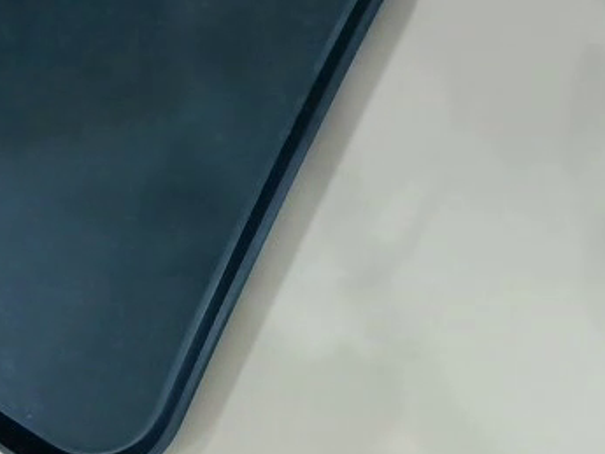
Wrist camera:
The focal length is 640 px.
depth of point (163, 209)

29.7 cm

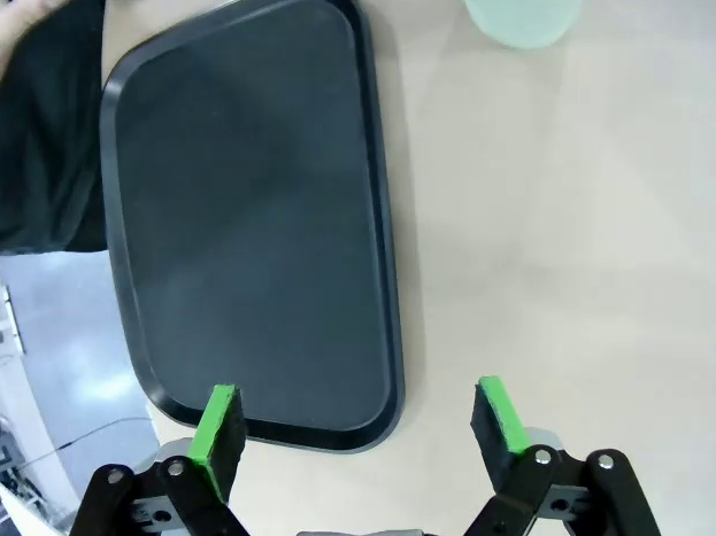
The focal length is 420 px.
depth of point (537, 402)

24.5 cm

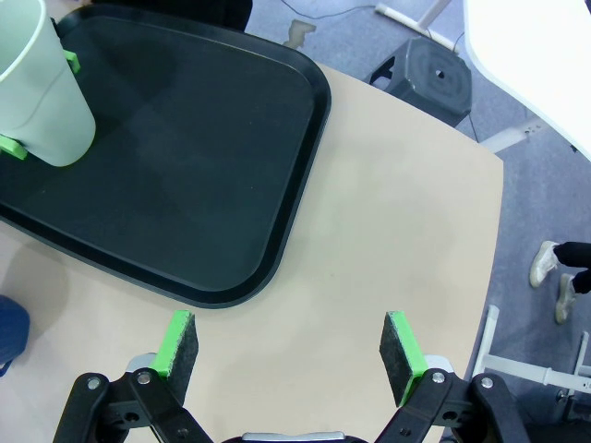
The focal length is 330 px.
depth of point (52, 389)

23.6 cm

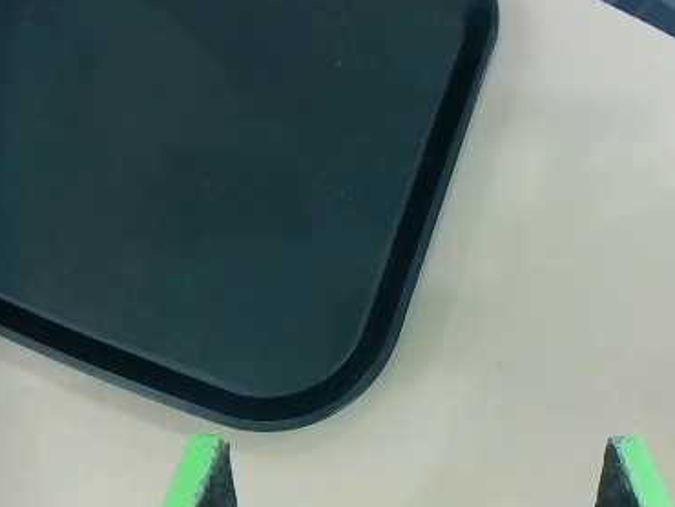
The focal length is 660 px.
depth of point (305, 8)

31.5 cm

